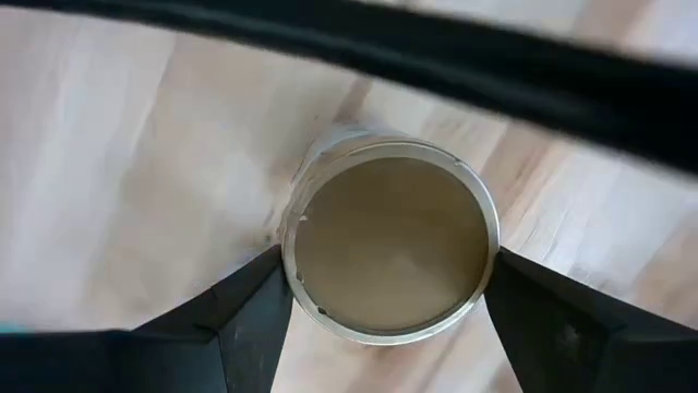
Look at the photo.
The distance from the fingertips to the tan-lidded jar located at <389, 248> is 1.4 centimetres.
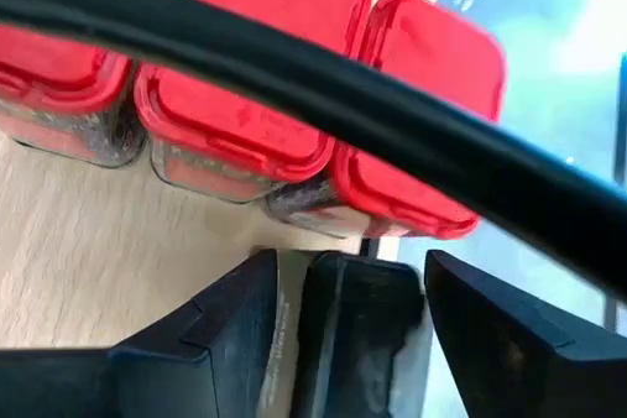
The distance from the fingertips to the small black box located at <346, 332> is 2.1 centimetres.
